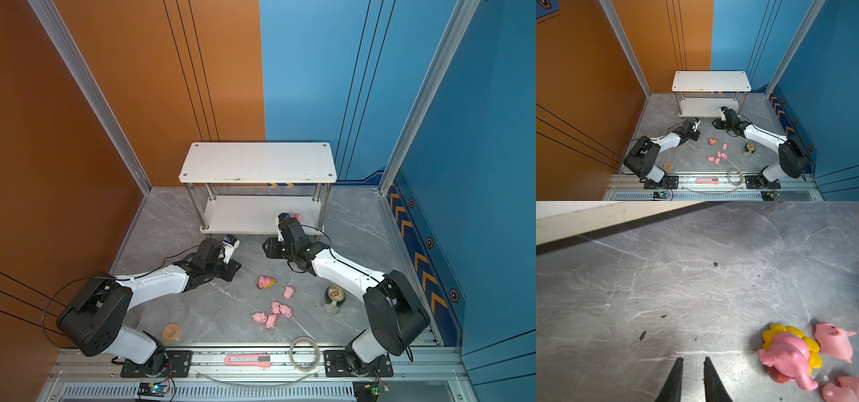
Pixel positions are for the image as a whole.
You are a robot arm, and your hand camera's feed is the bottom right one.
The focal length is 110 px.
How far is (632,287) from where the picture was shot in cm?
13.8

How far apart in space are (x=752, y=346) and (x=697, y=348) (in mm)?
74

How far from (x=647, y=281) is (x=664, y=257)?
4.0 centimetres

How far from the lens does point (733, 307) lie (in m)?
0.158

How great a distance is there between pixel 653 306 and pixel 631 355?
0.179 feet

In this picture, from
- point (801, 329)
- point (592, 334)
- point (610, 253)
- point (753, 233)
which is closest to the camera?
point (592, 334)

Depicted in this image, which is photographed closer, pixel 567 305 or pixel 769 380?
pixel 567 305

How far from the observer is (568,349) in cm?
11.2

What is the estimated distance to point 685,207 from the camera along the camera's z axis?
0.607 feet

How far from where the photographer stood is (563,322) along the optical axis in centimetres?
11.6

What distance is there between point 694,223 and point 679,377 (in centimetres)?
19.4

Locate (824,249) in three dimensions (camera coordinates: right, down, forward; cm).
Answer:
(26.8, -9.5, 23.0)

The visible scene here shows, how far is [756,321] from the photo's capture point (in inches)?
6.30

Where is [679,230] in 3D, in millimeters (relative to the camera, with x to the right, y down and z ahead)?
(-21, -98, 172)

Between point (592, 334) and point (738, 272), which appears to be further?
point (738, 272)

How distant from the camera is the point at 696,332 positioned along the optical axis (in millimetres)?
140

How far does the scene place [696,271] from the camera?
16.0cm
